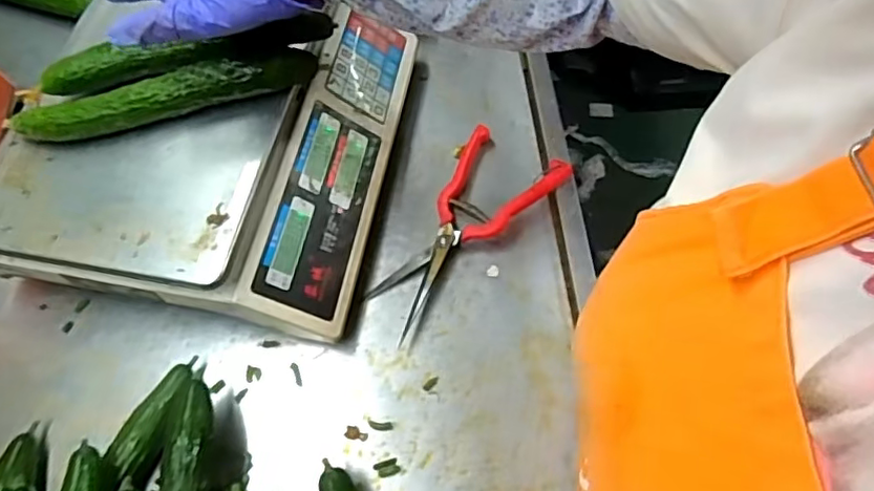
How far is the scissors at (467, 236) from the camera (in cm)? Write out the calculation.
Edges: (571, 165), (397, 345)
Real span parallel to the image plane ≈ 23.2 cm
Span in pixels = sqrt((571 - 397)^2 + (345 - 165)^2) = 250 px
Focal length ≈ 610 px
Depth = focal length * real span / span in pixels = 610 * 23.2 / 250 = 56.6 cm
